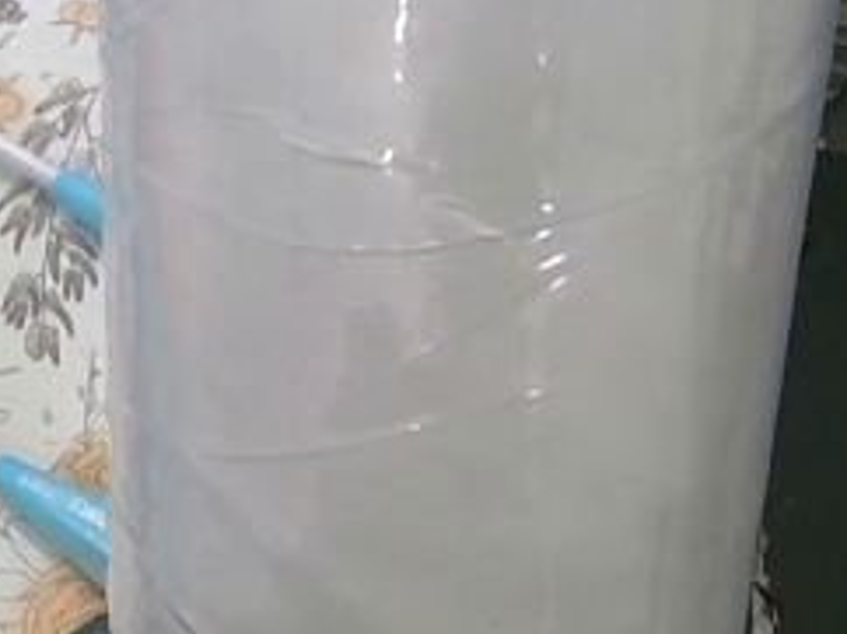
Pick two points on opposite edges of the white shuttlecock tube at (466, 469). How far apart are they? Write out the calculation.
Real span ~ 4.9 cm
Edges: (117, 469), (764, 469)
Apparent span = 764 - 117 = 647 px
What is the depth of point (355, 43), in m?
0.084
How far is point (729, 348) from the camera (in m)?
0.095
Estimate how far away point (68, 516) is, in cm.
34.9
